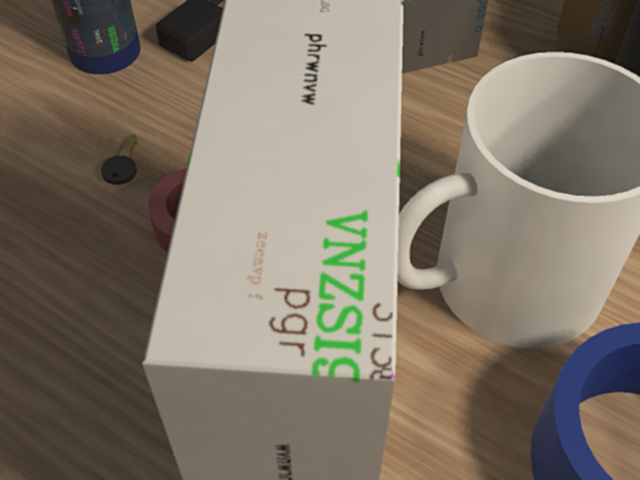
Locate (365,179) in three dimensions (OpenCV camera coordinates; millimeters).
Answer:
(12, -16, 223)

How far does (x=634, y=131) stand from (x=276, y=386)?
256mm

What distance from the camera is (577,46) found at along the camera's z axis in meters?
0.54

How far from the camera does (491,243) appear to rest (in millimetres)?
367

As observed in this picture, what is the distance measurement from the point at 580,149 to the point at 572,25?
0.509 ft

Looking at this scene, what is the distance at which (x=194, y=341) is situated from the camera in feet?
0.63

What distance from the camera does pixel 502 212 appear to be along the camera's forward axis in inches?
13.73

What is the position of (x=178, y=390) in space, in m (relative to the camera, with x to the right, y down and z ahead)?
(-0.034, 0.036, 0.200)

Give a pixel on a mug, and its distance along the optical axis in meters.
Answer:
(521, 230), 0.349 meters

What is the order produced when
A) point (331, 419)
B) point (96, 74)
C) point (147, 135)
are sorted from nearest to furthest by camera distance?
point (331, 419), point (147, 135), point (96, 74)

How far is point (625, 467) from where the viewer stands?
379 millimetres

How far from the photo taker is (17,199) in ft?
1.56

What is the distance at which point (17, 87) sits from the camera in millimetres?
530

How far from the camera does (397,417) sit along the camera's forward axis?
394mm

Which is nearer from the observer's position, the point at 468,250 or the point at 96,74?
the point at 468,250

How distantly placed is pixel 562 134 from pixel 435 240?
8.9 centimetres

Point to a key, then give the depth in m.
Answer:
(121, 165), 0.485 m

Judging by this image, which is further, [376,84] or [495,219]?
[495,219]

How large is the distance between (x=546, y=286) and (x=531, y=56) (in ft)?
0.34
